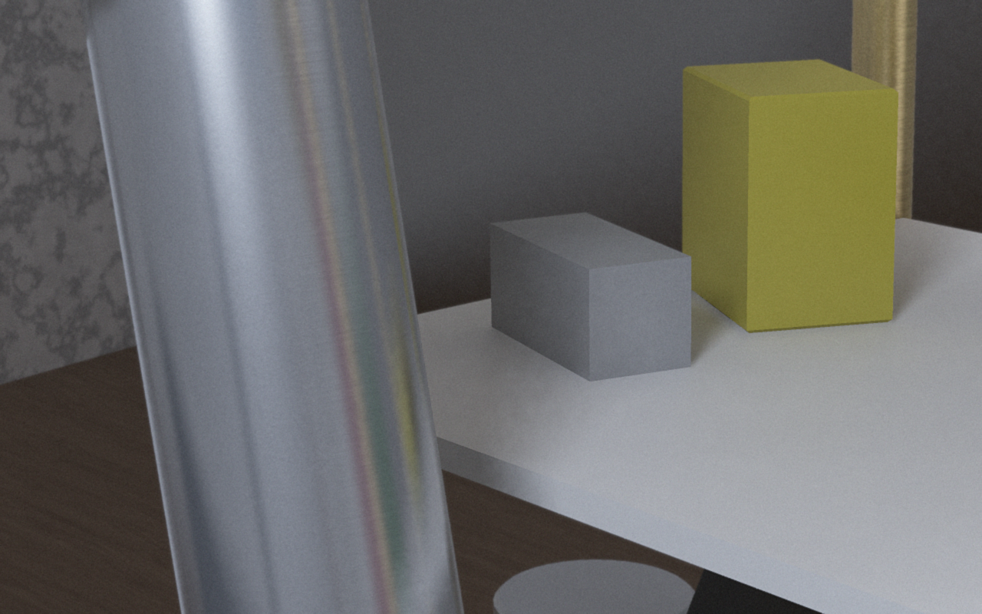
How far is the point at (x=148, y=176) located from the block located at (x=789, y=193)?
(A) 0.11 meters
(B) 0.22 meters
B
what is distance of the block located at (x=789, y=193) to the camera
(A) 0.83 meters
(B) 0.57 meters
B
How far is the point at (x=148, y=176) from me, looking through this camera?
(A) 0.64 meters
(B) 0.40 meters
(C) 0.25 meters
B
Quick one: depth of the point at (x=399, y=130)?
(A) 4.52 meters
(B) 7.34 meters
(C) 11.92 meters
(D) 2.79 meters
A
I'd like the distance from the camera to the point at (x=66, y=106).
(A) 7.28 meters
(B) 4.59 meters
B
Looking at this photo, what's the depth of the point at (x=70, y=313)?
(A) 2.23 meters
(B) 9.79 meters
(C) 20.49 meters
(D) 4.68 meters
D
